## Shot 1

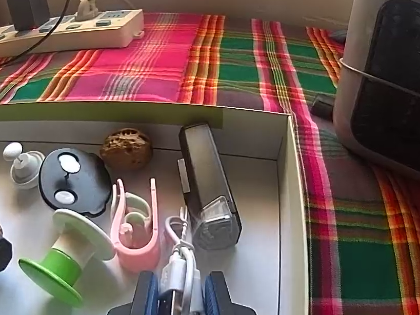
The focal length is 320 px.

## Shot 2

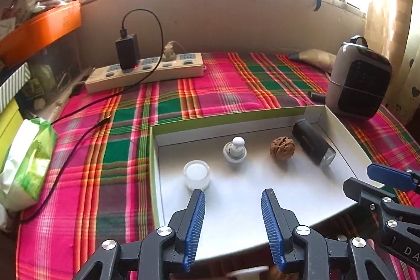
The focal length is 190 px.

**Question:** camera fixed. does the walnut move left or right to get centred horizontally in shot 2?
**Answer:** left

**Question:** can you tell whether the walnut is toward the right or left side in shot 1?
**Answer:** left

